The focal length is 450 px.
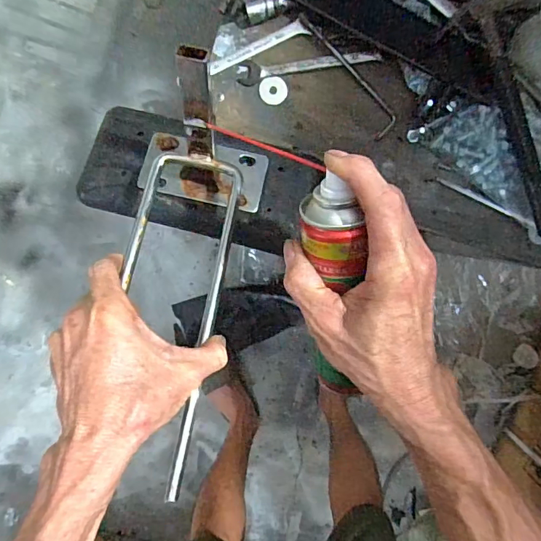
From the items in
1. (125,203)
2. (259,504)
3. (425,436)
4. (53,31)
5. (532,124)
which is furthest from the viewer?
(259,504)

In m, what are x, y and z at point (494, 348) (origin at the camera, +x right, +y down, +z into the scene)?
(0.587, 0.205, 1.171)

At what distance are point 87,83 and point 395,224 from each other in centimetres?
106.5

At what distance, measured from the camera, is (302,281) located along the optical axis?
0.278 metres

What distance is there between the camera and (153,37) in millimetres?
1051

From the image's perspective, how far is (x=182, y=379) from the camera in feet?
0.974

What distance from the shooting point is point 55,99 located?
1077mm

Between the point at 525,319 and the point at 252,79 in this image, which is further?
the point at 525,319

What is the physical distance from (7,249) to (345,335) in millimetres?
1114

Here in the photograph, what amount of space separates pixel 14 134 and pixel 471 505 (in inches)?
46.90

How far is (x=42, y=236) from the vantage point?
112.9 centimetres

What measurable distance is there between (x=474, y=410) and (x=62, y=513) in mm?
1162

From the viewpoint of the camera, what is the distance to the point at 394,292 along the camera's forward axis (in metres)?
0.248

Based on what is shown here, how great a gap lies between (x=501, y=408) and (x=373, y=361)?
1.088 m

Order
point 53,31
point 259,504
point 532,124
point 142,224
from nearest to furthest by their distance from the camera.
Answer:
1. point 142,224
2. point 532,124
3. point 53,31
4. point 259,504

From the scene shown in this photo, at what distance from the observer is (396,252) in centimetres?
24.5

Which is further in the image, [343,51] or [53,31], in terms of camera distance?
[53,31]

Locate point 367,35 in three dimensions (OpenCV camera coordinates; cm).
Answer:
(10.4, -25.1, 47.8)

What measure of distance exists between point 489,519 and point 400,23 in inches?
18.06

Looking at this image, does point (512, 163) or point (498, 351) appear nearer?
point (512, 163)

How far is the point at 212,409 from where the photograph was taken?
1176 mm

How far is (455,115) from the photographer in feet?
1.574

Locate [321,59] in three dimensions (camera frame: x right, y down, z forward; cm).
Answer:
(5.5, -22.6, 47.9)
